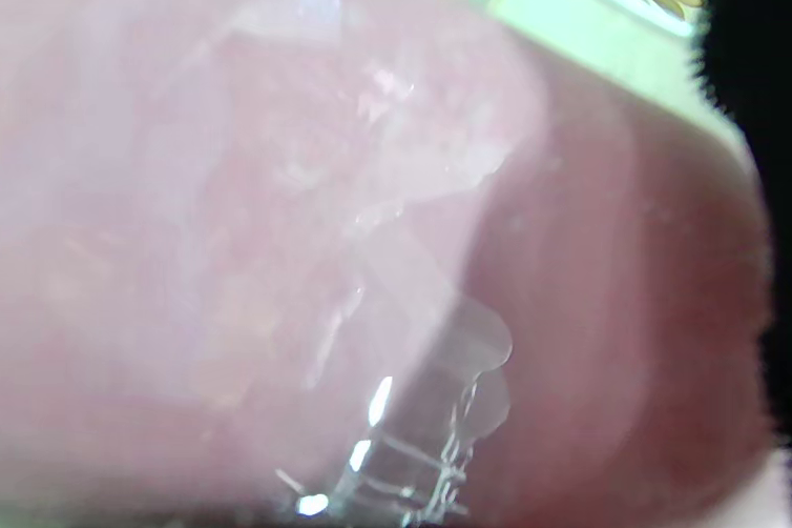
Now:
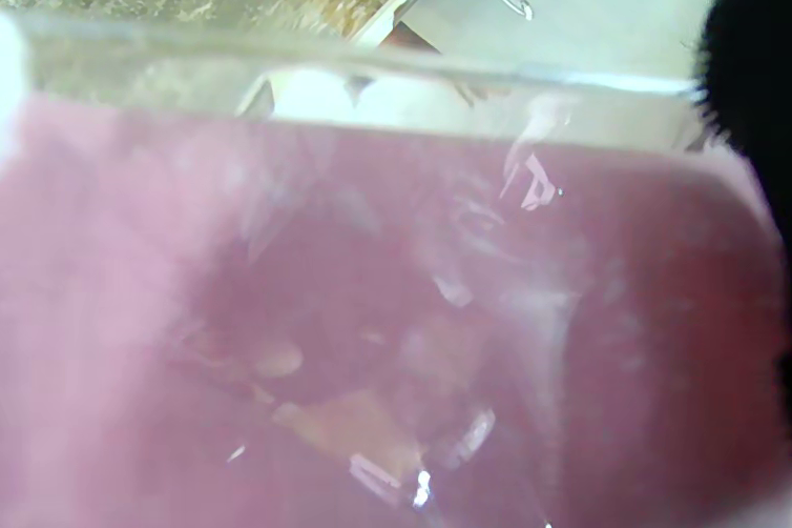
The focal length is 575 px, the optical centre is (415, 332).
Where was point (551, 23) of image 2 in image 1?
out of view
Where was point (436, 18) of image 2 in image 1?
out of view
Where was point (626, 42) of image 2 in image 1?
out of view
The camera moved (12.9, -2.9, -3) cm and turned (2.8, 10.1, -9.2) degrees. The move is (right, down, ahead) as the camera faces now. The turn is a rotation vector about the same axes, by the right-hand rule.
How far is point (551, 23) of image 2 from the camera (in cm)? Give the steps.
Match in image 1: out of view, so can't triangulate
Depth ≈ 78.9 cm
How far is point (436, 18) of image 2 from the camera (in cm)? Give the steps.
Match in image 1: out of view, so can't triangulate
Depth ≈ 76.3 cm
